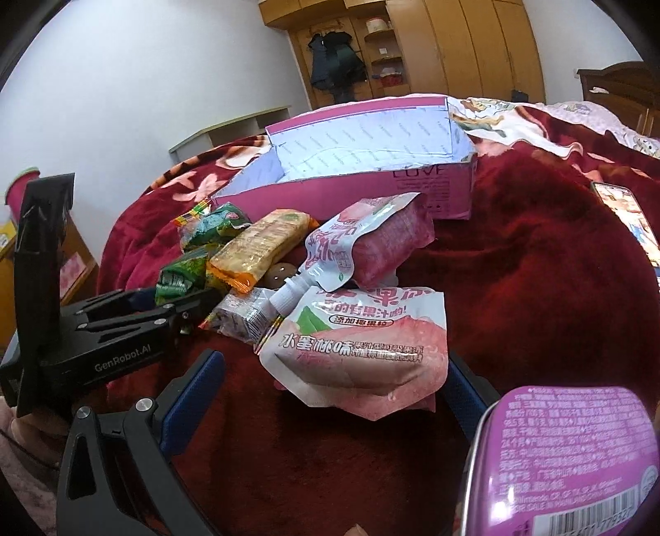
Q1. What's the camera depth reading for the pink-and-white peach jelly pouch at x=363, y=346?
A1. 9.2cm

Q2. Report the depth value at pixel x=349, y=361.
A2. 9.0cm

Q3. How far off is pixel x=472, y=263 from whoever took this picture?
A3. 15.0cm

